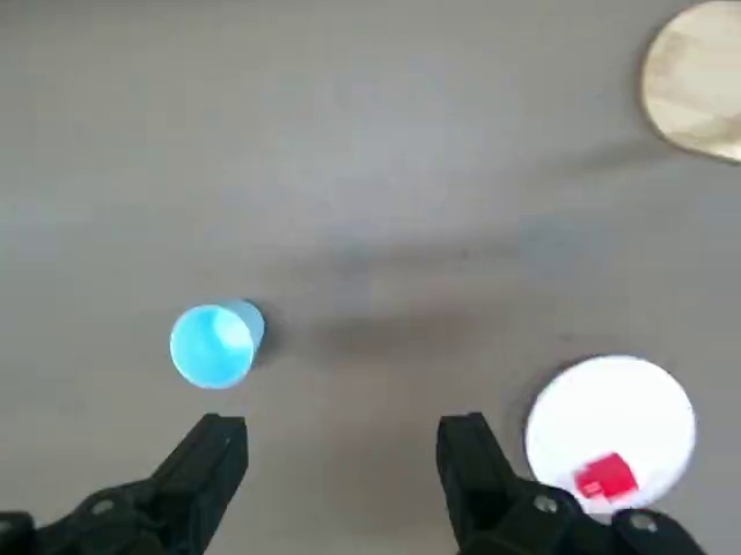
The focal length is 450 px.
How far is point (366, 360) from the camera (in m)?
0.493
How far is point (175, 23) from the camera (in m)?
0.437
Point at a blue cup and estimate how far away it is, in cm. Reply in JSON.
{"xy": [214, 340], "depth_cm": 47.0}
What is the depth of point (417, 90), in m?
0.447
